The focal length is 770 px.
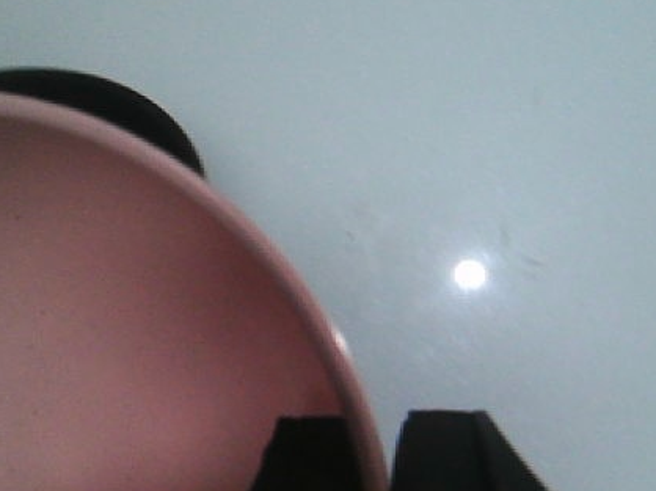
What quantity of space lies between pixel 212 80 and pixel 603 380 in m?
0.26

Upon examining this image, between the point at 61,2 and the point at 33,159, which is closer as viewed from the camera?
the point at 33,159

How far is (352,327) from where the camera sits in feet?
1.18

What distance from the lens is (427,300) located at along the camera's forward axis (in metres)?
0.36

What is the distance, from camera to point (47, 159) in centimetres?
12.5

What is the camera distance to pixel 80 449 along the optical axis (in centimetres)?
16.3

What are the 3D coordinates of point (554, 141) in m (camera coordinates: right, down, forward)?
(0.121, -0.055, 0.409)

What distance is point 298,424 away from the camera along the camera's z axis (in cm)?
11.2

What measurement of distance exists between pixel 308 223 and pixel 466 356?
0.342ft

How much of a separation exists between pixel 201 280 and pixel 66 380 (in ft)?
0.13

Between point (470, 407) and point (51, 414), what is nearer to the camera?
point (51, 414)

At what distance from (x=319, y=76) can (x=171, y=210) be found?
1.061 ft

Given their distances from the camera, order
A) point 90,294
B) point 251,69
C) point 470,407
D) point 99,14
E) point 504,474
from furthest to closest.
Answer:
point 99,14, point 251,69, point 470,407, point 90,294, point 504,474

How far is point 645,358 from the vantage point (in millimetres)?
342

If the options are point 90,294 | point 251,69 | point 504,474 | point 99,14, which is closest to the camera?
point 504,474

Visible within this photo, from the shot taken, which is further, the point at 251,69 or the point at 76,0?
the point at 76,0

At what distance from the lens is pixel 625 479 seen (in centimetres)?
31.5

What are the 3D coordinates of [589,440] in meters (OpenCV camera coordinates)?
(0.112, 0.083, 0.324)

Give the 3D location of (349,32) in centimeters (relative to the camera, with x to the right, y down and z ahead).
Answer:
(1.3, -12.6, 46.0)

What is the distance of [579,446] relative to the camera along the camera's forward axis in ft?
1.06

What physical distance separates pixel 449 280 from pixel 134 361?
9.18 inches

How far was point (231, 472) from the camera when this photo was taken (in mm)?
154

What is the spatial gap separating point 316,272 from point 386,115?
0.10 metres
